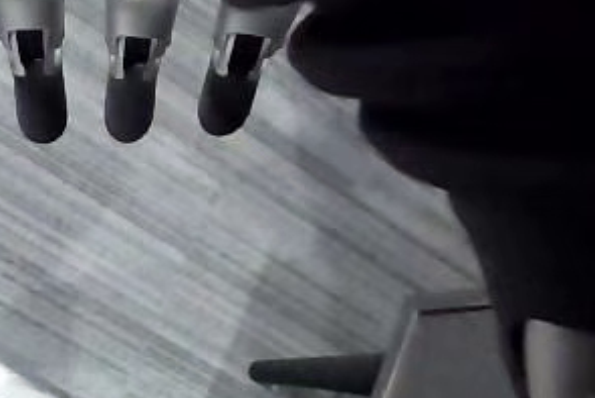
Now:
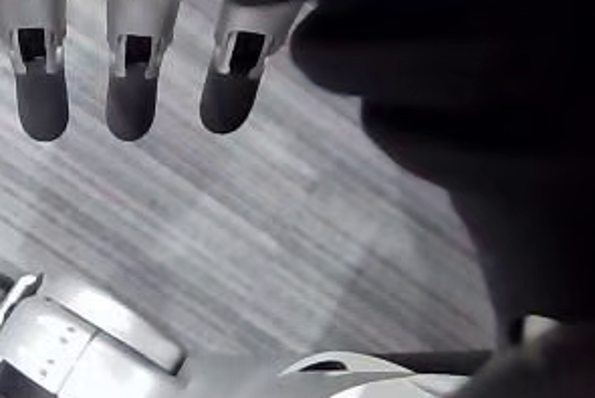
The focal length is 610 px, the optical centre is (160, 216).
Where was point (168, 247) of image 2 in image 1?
[75, 266]
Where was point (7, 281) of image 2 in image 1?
out of view
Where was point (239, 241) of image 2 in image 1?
[147, 255]
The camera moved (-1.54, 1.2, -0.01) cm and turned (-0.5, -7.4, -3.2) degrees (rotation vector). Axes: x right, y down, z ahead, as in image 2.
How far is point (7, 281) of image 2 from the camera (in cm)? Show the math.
Same point in image 1: out of view, so can't triangulate
Estimated depth: about 60.4 cm
